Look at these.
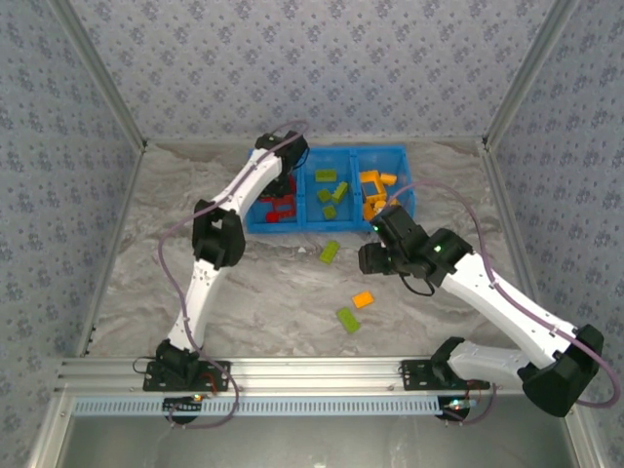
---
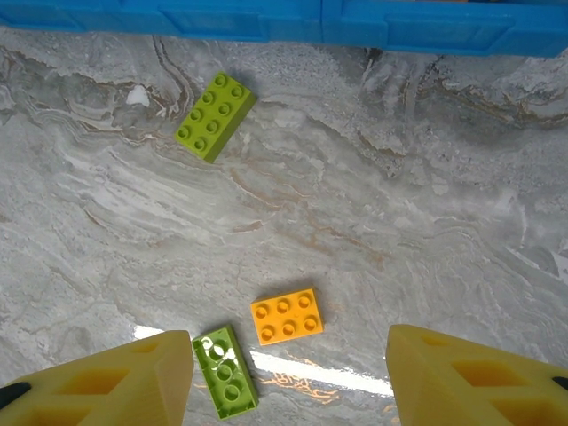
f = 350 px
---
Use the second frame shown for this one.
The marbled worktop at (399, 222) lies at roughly 25.8 centimeters from the camera.
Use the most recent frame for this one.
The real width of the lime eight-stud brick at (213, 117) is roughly 3.6 centimeters.
